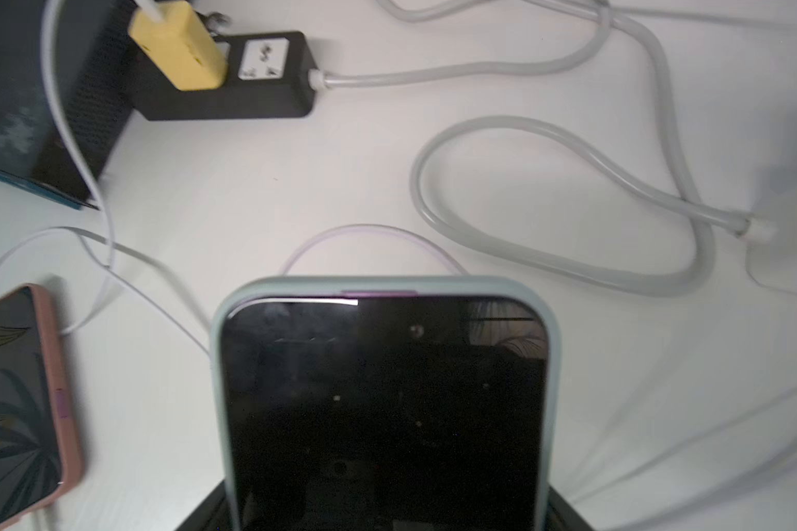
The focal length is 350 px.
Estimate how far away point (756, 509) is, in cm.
17.6
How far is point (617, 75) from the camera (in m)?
0.25
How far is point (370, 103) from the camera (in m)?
0.28
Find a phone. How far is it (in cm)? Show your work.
Location: (20, 430)
Endpoints: (1, 298), (30, 510)
Span in the image = sqrt((30 - 1)^2 + (510 - 298)^2) = 214 px
True span ≈ 14.9 cm
Distance = focal length * true span / span in the image = 350 * 14.9 / 214 = 24.4 cm
